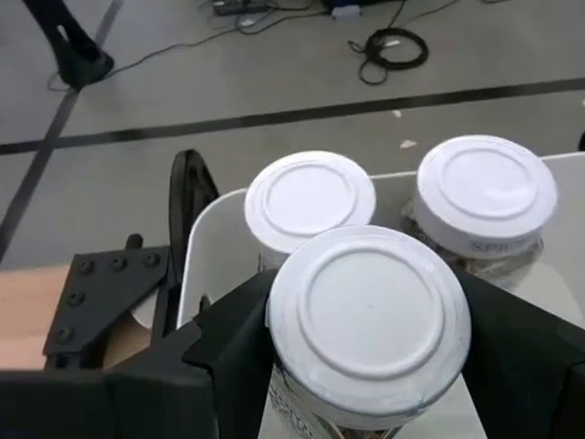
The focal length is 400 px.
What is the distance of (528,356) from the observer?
0.214ft

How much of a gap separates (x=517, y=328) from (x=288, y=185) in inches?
3.29

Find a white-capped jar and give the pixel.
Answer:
(368, 320)

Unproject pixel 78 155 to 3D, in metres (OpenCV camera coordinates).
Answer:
(-0.858, -0.257, 1.650)

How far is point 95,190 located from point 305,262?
1.61 m

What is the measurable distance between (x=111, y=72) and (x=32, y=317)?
6.640ft

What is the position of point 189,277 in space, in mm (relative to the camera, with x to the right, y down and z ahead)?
(-40, 23, 156)

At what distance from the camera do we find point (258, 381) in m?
0.09

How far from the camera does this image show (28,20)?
240.9cm

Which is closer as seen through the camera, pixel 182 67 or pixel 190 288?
pixel 190 288

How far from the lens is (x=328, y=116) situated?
1.57 metres

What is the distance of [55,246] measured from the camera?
54.75 inches

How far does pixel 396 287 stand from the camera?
0.292 feet

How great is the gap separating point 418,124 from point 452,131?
0.418 feet

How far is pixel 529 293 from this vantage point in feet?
0.68

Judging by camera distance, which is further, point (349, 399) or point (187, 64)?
point (187, 64)

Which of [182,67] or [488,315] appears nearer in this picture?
[488,315]

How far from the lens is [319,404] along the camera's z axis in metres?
0.08
